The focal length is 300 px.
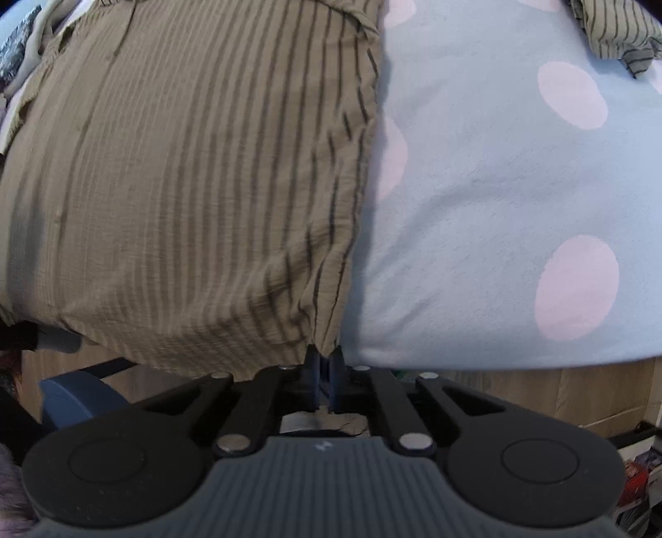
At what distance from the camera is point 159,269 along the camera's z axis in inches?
7.99

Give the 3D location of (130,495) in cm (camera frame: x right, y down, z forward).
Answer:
(-3.4, 3.8, 3.5)

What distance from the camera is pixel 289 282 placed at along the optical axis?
0.563ft

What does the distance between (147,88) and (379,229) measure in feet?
0.818

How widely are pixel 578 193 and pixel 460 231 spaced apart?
0.099 meters

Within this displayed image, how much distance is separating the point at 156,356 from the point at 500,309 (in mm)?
252

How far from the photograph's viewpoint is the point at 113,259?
214 millimetres

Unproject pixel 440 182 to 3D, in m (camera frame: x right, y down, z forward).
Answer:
(0.070, -0.058, 0.174)

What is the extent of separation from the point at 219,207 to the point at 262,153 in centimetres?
4.6

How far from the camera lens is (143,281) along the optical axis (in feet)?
0.674

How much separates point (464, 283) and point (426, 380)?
0.344ft

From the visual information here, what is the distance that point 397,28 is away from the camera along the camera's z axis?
183 mm

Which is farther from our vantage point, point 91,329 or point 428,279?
point 91,329

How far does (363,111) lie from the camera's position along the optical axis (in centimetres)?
17.8

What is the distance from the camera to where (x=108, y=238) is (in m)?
0.216

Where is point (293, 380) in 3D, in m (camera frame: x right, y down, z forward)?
(-0.010, 0.033, 0.094)

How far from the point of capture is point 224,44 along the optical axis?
201 mm

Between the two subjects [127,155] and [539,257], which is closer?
[539,257]

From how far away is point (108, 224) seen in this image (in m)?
0.217

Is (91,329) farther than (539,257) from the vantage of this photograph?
Yes

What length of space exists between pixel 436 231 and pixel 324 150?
0.282ft
